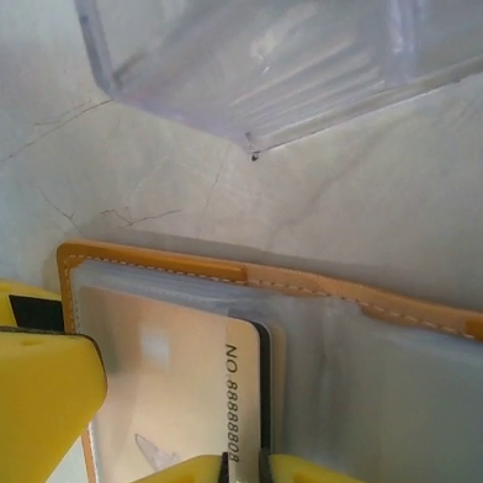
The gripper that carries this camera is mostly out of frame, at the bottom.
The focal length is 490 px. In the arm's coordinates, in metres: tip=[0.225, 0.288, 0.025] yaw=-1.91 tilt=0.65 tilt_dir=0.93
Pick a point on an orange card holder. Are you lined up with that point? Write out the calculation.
Orange card holder: at (402, 318)
Spot straight below the gripper: (255, 469)
Offset right in the image: about 0.022 m
Offset up in the image: about 0.033 m
Image right, in the arm's axes = (cos(yaw), sin(yaw)) = (cos(-1.91), sin(-1.91)) = (-0.333, -0.943)
Image up, in the arm's axes = (-sin(yaw), cos(yaw)) = (0.943, -0.333)
Move = offset right * image right + offset up * image up = 0.022 * (-0.333, -0.943) + 0.033 * (0.943, -0.333) = (0.024, -0.032) m
Target = tip + move = (0.225, 0.288) + (0.024, -0.032) = (0.249, 0.256) m
Distance to move = sqrt(0.024^2 + (-0.032)^2) = 0.040 m
Lined up (within 0.02 m)? 0.040 >= 0.02, so no
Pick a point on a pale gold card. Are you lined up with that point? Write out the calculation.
Pale gold card: at (168, 370)
Spot straight below the gripper: (255, 469)
Offset right in the image: about -0.024 m
Offset up in the image: about 0.016 m
Image right, in the arm's axes = (cos(yaw), sin(yaw)) = (cos(-1.91), sin(-1.91)) = (-0.333, -0.943)
Image up, in the arm's axes = (-sin(yaw), cos(yaw)) = (0.943, -0.333)
Move = offset right * image right + offset up * image up = -0.024 * (-0.333, -0.943) + 0.016 * (0.943, -0.333) = (0.023, 0.017) m
Target = tip + move = (0.225, 0.288) + (0.023, 0.017) = (0.248, 0.305) m
Distance to move = sqrt(0.023^2 + 0.017^2) = 0.029 m
Lined up (within 0.02 m)? 0.029 >= 0.02, so no
